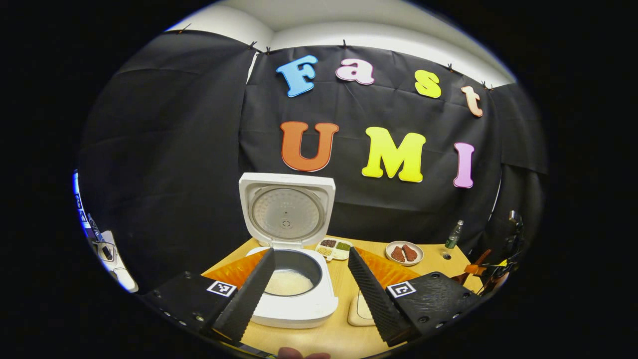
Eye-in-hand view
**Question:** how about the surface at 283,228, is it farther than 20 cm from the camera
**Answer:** Yes.

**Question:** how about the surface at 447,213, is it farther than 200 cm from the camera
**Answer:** No.

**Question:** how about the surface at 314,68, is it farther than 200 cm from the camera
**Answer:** No.

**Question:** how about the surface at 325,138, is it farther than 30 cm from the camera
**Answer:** Yes.

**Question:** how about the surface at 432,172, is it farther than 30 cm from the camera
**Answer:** Yes.

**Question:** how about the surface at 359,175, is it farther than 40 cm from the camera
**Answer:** Yes.

